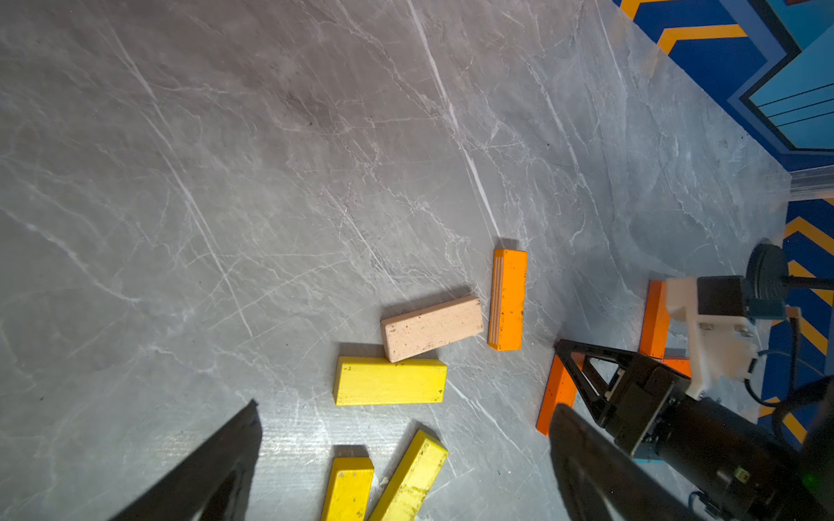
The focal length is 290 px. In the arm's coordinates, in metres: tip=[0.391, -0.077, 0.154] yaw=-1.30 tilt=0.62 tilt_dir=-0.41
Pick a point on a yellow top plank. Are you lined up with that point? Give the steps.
Yellow top plank: pixel (372, 380)
Where the gripper would land, going straight down: (334, 327)
Gap right in the picture ≈ 0.025 m
Gap up in the picture ≈ -0.037 m
Picture right, in the arm's axes = (cos(yaw), sin(yaw)) = (cos(-1.30), sin(-1.30)) = (0.267, -0.964)
Picture up, in the arm's axes = (-sin(yaw), cos(yaw)) = (0.964, 0.267)
Move = gap right · picture right + gap up · picture up = 0.025 · (0.267, -0.964) + (-0.037) · (0.964, 0.267) = (-0.029, -0.034) m
Target = tip + move = (0.391, -0.077) + (-0.029, -0.034) = (0.362, -0.111) m
Length of the move = √((-0.029)² + (-0.034)²) = 0.045 m
Lined up (within 0.02 m)? 0.045 ≥ 0.02, so no
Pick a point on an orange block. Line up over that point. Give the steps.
Orange block: pixel (511, 259)
Where the gripper would land, going straight down: (334, 327)
Gap right in the picture ≈ 0.157 m
Gap up in the picture ≈ 0.047 m
Picture right, in the arm's axes = (cos(yaw), sin(yaw)) = (cos(-1.30), sin(-1.30)) = (0.267, -0.964)
Picture up, in the arm's axes = (-sin(yaw), cos(yaw)) = (0.964, 0.267)
Move = gap right · picture right + gap up · picture up = 0.157 · (0.267, -0.964) + 0.047 · (0.964, 0.267) = (0.087, -0.139) m
Target = tip + move = (0.391, -0.077) + (0.087, -0.139) = (0.478, -0.216) m
Length of the move = √(0.087² + (-0.139)²) = 0.164 m
Lined up before moving (within 0.02 m)? 0.164 ≥ 0.02, so no
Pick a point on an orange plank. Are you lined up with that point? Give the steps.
Orange plank: pixel (656, 319)
Where the gripper would land, going straight down: (334, 327)
Gap right in the picture ≈ 0.392 m
Gap up in the picture ≈ -0.025 m (as if seen from straight overhead; perspective puts the point's pixel above the landing spot)
Picture right, in the arm's axes = (cos(yaw), sin(yaw)) = (cos(-1.30), sin(-1.30)) = (0.267, -0.964)
Picture up, in the arm's axes = (-sin(yaw), cos(yaw)) = (0.964, 0.267)
Move = gap right · picture right + gap up · picture up = 0.392 · (0.267, -0.964) + (-0.025) · (0.964, 0.267) = (0.081, -0.385) m
Target = tip + move = (0.391, -0.077) + (0.081, -0.385) = (0.472, -0.462) m
Length of the move = √(0.081² + (-0.385)²) = 0.393 m
Lined up (within 0.02 m)? 0.393 ≥ 0.02, so no
